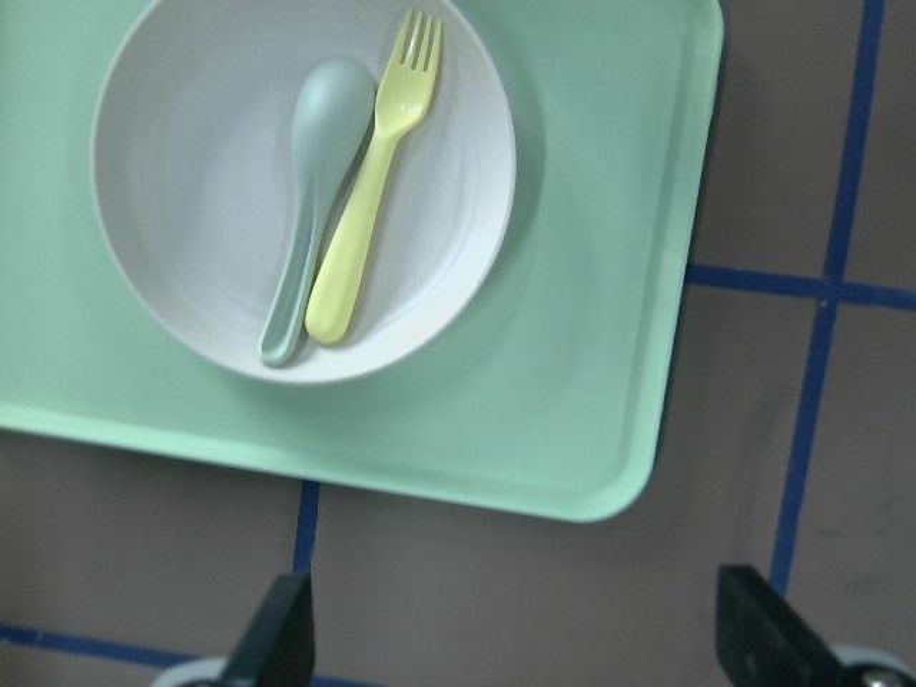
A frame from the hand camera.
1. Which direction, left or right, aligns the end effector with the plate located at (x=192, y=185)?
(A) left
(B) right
(A)
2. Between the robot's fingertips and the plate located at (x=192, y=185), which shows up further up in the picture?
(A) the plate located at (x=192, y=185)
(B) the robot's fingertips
(A)
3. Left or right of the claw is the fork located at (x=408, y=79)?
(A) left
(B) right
(A)
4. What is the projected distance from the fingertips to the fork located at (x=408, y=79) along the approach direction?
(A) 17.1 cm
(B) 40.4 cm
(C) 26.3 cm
(A)
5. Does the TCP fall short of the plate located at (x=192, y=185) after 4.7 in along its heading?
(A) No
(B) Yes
(B)
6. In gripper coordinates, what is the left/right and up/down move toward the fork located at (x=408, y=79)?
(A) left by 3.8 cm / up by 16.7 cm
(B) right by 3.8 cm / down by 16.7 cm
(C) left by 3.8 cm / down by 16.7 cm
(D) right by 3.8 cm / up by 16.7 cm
(A)
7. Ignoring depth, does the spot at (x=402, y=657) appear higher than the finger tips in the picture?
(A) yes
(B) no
(B)
